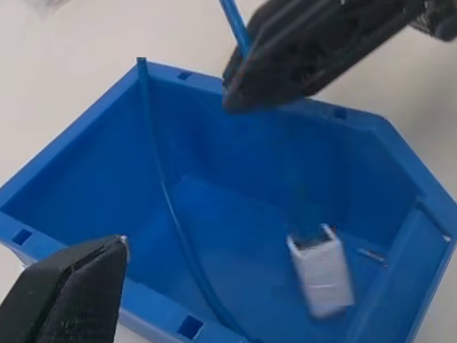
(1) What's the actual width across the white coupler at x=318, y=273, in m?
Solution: Probably around 0.022m.
